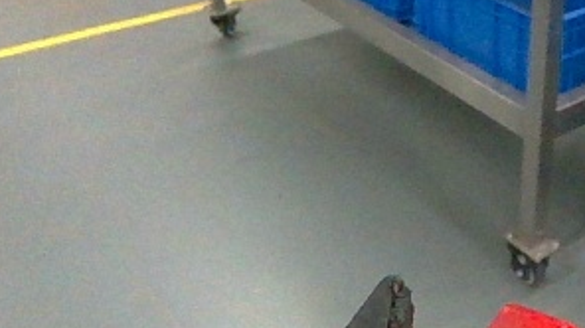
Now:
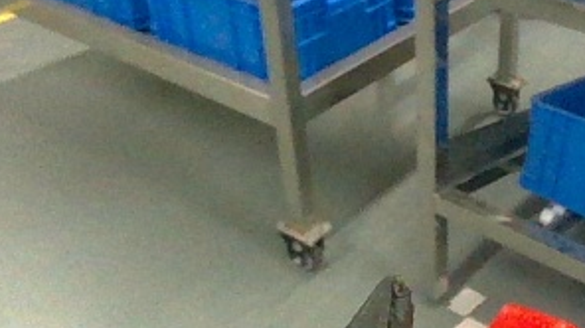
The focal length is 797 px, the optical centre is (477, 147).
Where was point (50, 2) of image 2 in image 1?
out of view
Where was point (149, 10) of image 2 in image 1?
[414, 4]
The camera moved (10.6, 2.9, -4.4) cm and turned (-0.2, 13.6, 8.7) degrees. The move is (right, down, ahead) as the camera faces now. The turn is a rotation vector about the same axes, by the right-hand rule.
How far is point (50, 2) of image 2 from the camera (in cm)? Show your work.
Match in image 1: out of view, so can't triangulate
Depth by eye: about 174.8 cm
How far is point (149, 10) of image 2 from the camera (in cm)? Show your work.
Match in image 1: (414, 4)
Lens distortion: small
Corrected for the turn = (414, 4) rotated by (0.2, -13.6, -8.7) degrees = (194, 20)
Parallax in x = 194 - 149 = 45 px
Pixels from centre = 194 - 477 = -283 px
Depth = (focal length * move right - pixels from centre * move ahead) / parallax = (797 * 10.6 - (-283) * (-4.4)) / 45 = (8448.2 - 1245.2) / 45 = 7203 / 45 = 160.1 cm
